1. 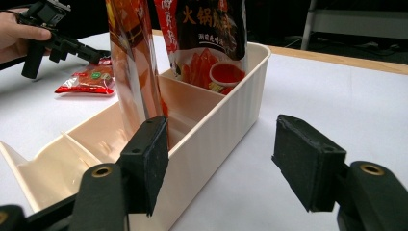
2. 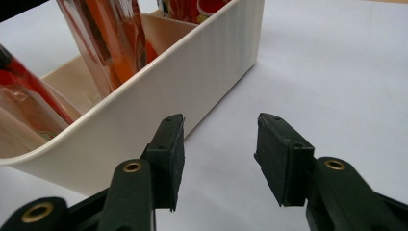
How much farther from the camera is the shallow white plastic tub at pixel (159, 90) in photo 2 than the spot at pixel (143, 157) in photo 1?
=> 5.8 cm
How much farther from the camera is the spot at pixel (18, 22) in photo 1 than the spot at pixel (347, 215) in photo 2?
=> 31.6 cm
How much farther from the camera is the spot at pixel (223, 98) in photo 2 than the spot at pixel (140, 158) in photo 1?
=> 14.8 cm
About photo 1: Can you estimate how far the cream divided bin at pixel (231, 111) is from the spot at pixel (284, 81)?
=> 19.3 cm
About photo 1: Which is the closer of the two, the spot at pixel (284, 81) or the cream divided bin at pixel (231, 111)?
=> The cream divided bin at pixel (231, 111)
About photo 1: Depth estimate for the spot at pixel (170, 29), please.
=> 24.8 cm
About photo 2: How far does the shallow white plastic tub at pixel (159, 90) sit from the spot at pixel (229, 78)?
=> 9.2 cm
